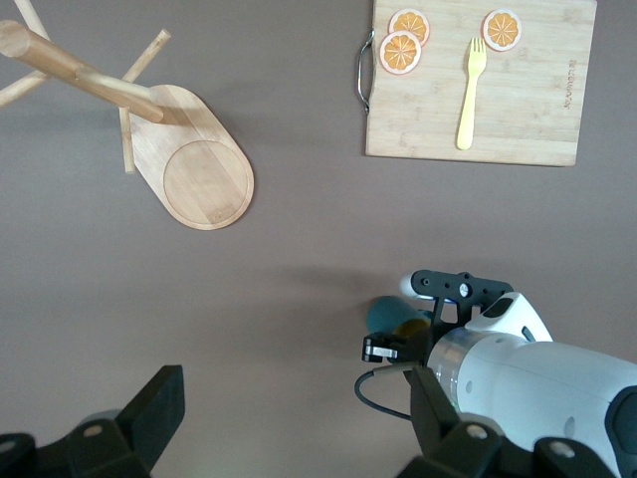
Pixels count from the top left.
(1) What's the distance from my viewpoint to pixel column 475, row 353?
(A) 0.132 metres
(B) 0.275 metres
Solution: B
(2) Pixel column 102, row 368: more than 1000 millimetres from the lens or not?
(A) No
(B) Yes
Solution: A
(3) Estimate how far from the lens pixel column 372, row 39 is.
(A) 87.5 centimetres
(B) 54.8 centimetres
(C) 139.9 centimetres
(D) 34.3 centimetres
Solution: B
